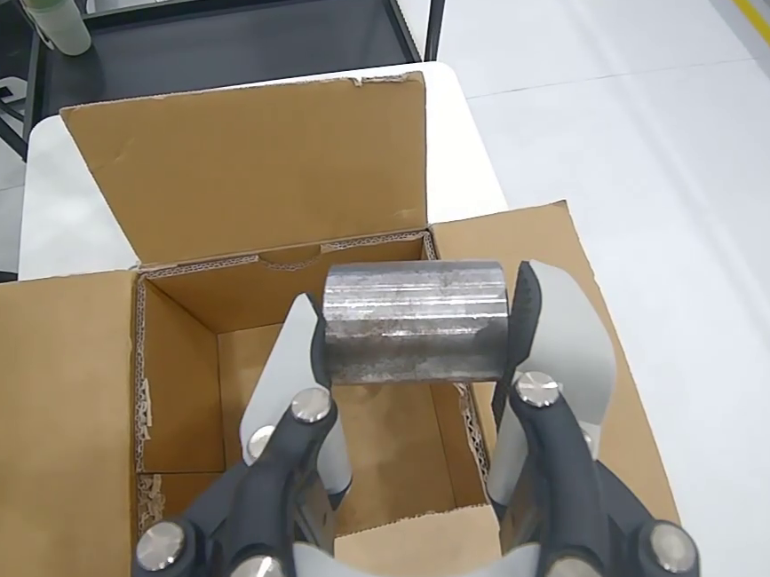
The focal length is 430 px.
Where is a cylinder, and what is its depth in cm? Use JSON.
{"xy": [413, 322], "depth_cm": 11.1}
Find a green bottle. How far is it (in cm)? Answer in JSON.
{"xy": [51, 17], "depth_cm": 75.7}
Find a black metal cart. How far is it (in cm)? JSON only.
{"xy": [234, 31], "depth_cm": 88.7}
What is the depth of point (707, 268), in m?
1.253
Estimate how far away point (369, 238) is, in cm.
34.5
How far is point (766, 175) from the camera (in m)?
1.422
